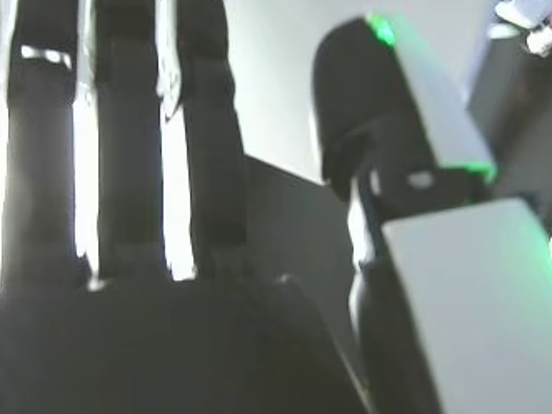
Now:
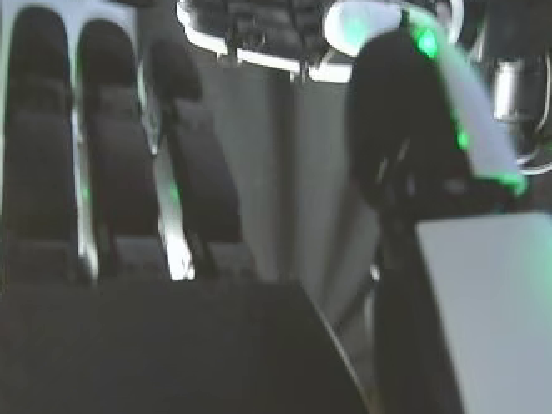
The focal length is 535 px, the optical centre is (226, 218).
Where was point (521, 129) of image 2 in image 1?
out of view
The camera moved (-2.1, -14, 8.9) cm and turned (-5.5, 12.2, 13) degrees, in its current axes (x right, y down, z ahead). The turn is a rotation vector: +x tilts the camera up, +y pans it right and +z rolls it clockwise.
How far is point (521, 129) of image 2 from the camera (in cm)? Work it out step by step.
Match in image 1: out of view, so can't triangulate
Depth by eye ≈ 44.2 cm
